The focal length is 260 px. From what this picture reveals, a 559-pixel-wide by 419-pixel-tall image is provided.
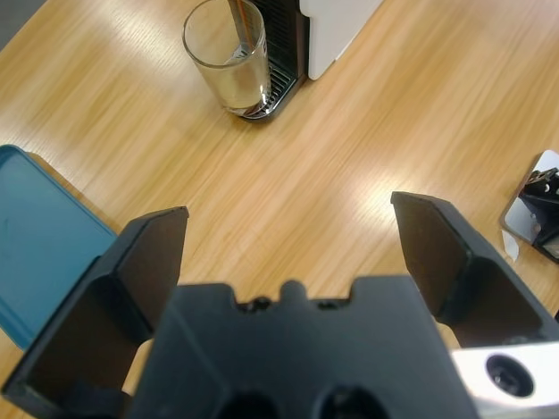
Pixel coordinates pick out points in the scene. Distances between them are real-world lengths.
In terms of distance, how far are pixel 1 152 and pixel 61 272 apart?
18.5 centimetres

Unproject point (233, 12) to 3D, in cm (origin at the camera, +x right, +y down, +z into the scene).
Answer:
(-4.3, -18.5, 26.0)

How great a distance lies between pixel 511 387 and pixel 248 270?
275 mm

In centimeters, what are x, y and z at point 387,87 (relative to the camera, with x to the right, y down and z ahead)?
(13.6, -15.1, 33.8)

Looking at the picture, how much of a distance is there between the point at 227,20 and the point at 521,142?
14.12 inches

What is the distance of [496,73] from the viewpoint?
0.331 meters

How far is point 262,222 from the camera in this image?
31.5 cm

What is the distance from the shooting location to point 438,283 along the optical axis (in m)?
0.083

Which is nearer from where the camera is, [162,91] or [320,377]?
[320,377]

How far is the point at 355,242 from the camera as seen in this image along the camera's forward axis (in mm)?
303

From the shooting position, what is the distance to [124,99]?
14.17 inches

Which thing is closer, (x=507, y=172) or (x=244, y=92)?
(x=244, y=92)

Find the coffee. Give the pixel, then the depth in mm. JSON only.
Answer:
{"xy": [248, 104], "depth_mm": 297}

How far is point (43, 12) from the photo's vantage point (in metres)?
0.400

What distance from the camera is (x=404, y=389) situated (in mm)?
38

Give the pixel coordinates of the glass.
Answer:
[228, 56]

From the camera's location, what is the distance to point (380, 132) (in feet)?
1.072

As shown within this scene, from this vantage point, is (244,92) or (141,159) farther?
(141,159)

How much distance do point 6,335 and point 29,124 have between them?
272 millimetres
